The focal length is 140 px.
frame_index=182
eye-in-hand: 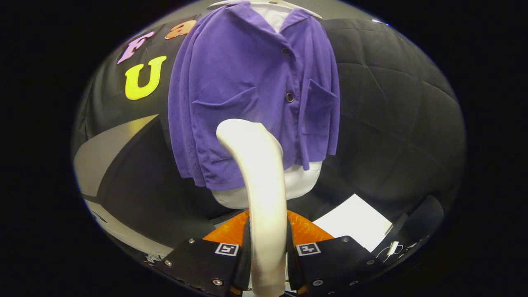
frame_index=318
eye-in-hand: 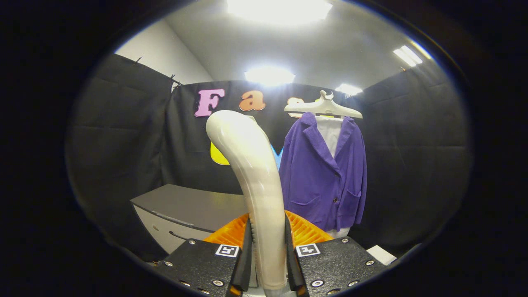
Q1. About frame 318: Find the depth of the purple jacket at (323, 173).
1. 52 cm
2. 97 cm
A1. 1

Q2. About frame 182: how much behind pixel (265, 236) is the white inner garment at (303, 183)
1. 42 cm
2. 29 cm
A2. 2

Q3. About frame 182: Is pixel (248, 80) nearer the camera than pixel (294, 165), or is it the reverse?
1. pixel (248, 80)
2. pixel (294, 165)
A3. 1

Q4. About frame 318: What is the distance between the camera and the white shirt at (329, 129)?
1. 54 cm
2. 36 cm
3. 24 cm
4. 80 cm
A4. 1

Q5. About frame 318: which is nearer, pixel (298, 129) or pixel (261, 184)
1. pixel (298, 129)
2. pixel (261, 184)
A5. 2

